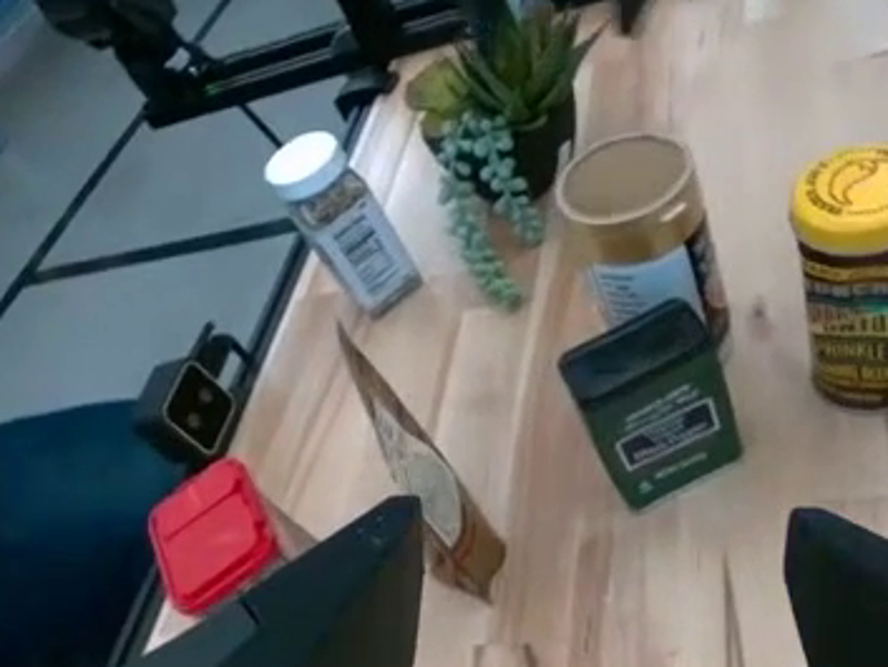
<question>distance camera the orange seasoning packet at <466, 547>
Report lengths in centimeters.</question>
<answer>Its depth is about 33.8 centimeters.</answer>
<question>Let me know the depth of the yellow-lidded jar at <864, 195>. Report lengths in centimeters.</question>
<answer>28.6 centimeters, roughly.</answer>
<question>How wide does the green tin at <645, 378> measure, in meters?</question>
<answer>Approximately 0.057 meters.</answer>
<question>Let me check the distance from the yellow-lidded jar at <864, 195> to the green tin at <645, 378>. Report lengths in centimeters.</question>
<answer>approx 10.0 centimeters</answer>
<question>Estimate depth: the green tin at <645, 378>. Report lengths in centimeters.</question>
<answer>Somewhere near 30.8 centimeters.</answer>
